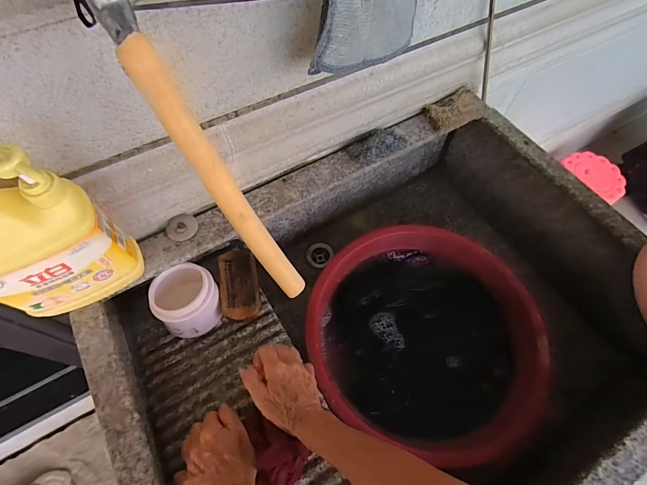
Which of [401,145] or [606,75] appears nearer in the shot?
[401,145]

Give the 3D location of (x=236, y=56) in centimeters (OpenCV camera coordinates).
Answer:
(-9.8, -21.1, 39.6)

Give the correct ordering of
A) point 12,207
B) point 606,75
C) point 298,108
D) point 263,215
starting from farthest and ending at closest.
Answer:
point 606,75 → point 263,215 → point 298,108 → point 12,207

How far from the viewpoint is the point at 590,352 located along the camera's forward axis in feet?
2.177

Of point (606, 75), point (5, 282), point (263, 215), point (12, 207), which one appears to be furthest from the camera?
point (606, 75)

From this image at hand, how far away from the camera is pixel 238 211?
0.937 feet

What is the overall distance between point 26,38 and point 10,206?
0.146 m

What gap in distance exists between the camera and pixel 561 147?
51.30 inches

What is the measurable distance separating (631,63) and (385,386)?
1147 mm

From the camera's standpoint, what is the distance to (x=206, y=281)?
0.525 m

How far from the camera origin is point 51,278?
388mm

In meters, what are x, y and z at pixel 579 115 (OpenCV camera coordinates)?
(0.846, -0.419, 1.156)

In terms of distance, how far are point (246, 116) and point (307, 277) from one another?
37.5cm

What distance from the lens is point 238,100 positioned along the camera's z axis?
1.448 ft

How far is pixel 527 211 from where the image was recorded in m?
0.686

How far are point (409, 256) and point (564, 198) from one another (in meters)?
0.276

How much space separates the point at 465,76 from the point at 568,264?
0.400 metres

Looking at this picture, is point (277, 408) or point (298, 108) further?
point (298, 108)

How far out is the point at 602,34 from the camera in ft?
2.975

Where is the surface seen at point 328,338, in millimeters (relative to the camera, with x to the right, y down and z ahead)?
(9, 164, 599)

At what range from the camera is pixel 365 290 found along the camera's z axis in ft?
2.072

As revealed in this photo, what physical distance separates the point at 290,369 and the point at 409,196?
1.770ft

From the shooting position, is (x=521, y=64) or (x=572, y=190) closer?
(x=572, y=190)
